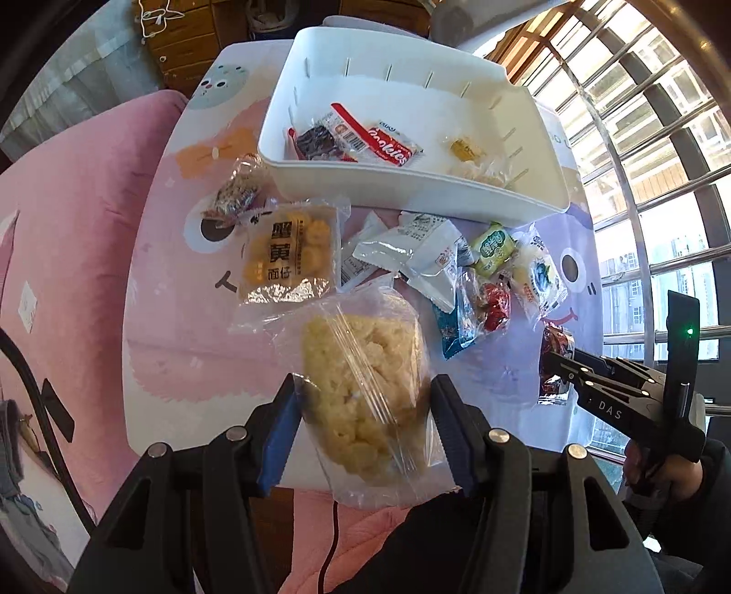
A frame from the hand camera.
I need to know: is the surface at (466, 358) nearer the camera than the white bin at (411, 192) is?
No
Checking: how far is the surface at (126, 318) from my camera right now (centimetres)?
The camera is 24.1 centimetres from the surface at (126, 318).
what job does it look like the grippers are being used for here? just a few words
sorting packaged snacks
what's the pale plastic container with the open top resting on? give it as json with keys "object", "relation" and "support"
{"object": "white plastic bin", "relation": "on", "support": "table"}
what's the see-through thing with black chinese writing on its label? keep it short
a packaged snack
